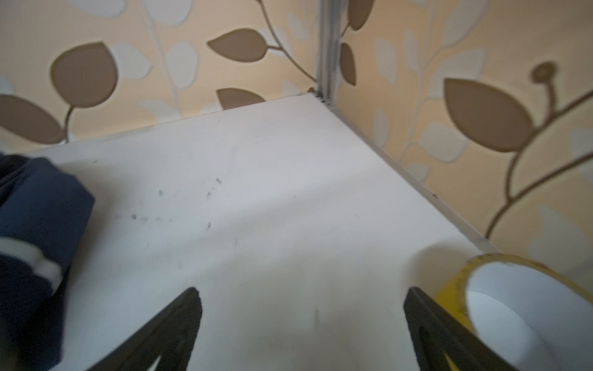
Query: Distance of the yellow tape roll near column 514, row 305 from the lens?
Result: It's roughly 6.4 inches from the lens.
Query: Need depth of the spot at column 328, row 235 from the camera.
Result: It's about 8.8 inches away.
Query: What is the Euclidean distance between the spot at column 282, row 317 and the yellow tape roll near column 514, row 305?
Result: Looks like 7.2 inches.
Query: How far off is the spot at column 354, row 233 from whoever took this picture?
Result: The depth is 8.8 inches.
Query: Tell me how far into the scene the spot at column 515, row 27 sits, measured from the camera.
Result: Looks like 7.0 inches.
